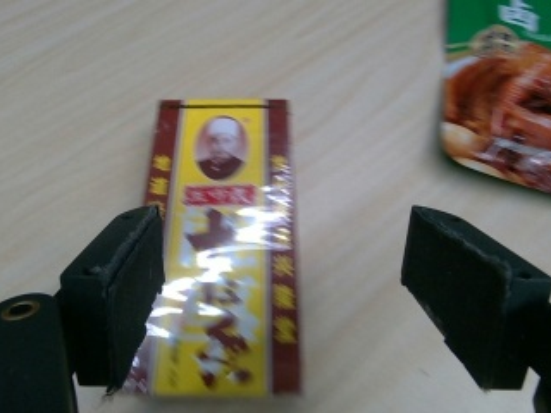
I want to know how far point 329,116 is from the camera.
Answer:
19.8 centimeters
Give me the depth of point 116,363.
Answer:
6.8 centimeters
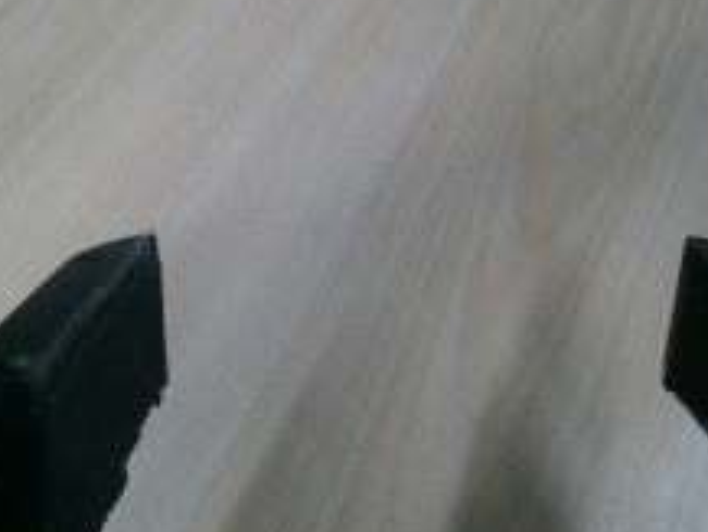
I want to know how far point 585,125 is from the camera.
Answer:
17.0 centimeters
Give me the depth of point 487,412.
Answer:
13.5 centimeters
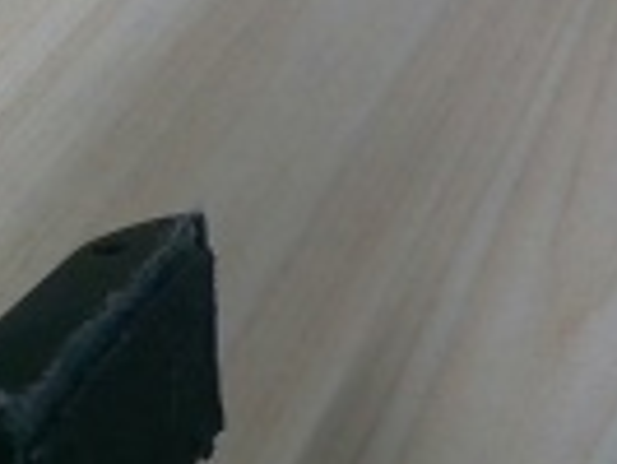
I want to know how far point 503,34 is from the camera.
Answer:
15.2 centimeters
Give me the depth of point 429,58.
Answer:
15.1 centimeters
